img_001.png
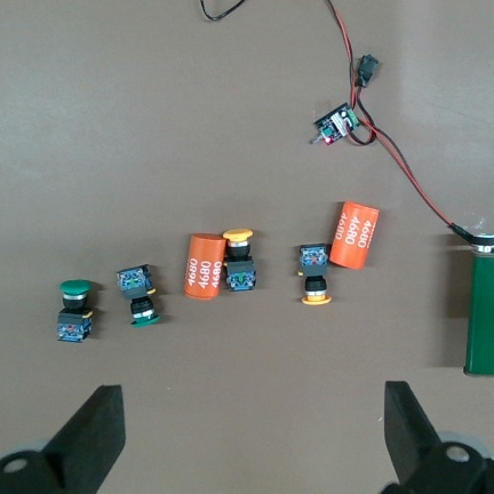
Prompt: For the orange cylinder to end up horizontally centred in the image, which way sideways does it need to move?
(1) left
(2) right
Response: 1

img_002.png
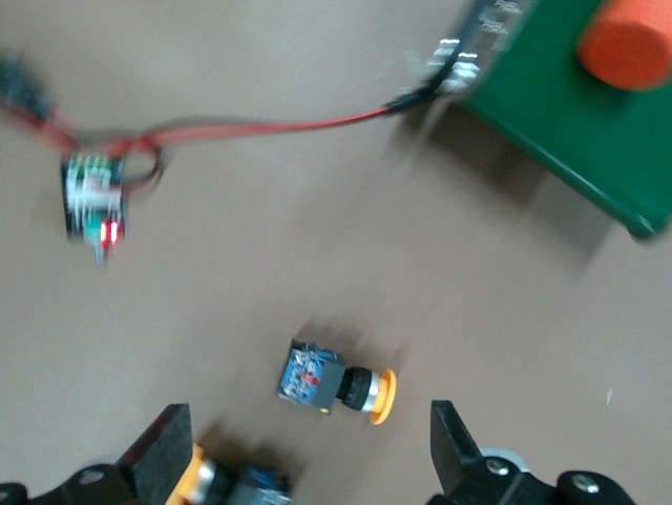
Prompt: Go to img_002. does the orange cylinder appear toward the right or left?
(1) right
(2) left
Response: 1

